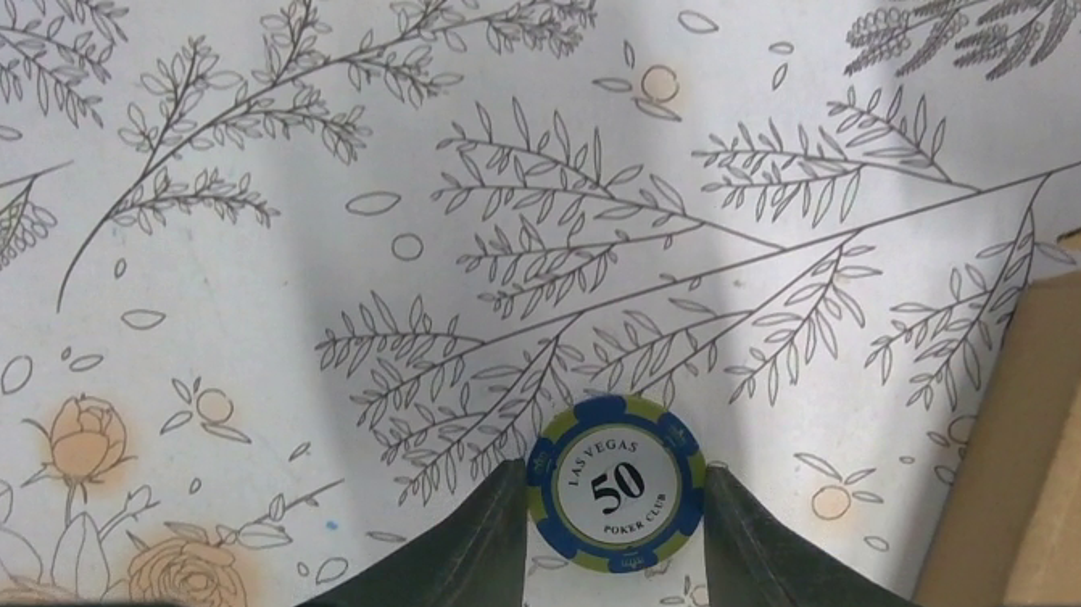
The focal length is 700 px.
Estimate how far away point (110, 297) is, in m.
0.146
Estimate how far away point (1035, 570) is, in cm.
12.4
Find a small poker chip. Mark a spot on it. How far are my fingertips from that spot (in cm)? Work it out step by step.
Where the fingertips would meet: pixel (621, 481), depth ≈ 14.9 cm
Small poker chip: pixel (616, 459), depth ≈ 15.1 cm
Ahead = object depth − fingertip depth = 15.1 − 14.9 = 0.2 cm
Right of the fingertips ≈ -0.1 cm
Down from the fingertips ≈ -0.4 cm
Straight-line distance = √(ahead² + right² + down²) = √(0.2² + (-0.1)² + (-0.4)²) = 0.5 cm
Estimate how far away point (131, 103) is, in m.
0.141
